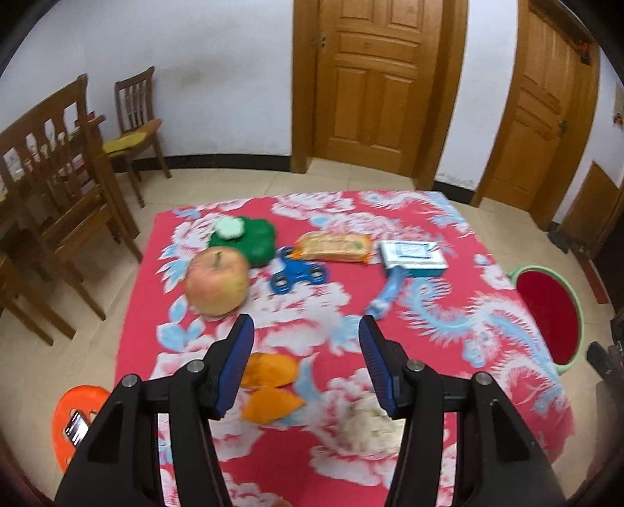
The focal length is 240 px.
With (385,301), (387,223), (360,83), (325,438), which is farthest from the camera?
(360,83)

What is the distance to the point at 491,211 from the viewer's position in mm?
1439

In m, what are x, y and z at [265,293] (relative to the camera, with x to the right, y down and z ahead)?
(-0.051, 0.041, 0.275)

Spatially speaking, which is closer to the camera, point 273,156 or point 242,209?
point 242,209

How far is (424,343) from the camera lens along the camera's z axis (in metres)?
0.23

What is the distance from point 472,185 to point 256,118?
1.54 m

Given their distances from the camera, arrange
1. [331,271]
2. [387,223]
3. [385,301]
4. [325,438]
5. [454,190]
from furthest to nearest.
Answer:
[454,190] → [387,223] → [331,271] → [385,301] → [325,438]

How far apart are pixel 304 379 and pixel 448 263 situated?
0.26m

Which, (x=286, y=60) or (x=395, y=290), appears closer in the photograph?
(x=395, y=290)

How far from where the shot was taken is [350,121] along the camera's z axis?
1.48m

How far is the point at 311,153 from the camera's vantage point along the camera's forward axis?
5.577 ft

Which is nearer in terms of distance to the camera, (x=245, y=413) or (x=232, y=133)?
(x=245, y=413)

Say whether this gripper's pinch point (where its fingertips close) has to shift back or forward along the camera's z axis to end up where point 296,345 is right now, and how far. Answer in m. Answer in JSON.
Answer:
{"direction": "forward", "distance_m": 0.102}

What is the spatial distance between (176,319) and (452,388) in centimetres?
27.3

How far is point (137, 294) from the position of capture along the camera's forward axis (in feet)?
0.86

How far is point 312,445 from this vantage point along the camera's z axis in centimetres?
16.4

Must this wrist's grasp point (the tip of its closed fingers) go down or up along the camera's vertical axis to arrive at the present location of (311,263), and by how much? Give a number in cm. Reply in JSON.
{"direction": "up", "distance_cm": 2.7}

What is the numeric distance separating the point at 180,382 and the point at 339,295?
0.22 meters

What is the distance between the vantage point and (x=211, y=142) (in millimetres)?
1499

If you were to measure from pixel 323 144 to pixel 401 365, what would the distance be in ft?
5.96

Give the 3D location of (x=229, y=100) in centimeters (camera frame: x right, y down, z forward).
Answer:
(-51.3, -102.1, 125.2)

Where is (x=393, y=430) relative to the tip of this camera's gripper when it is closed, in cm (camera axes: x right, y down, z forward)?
(6.4, 9.6, 0.9)

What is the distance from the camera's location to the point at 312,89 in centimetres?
132.0

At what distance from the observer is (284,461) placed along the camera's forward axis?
0.501ft

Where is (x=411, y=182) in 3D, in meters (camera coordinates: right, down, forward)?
(0.749, -0.552, 1.590)

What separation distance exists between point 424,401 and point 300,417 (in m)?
0.17

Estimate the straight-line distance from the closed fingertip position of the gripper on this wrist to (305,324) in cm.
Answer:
12.4
